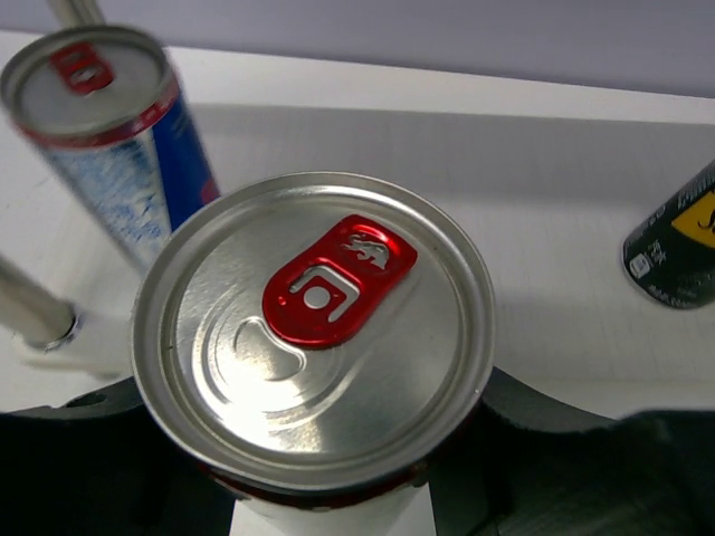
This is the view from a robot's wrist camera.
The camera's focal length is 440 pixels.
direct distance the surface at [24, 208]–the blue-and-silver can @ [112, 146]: 28.0cm.
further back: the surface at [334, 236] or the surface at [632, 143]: The surface at [632, 143].
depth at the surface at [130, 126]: 13.6cm.
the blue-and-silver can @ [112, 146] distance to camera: 13.8cm.
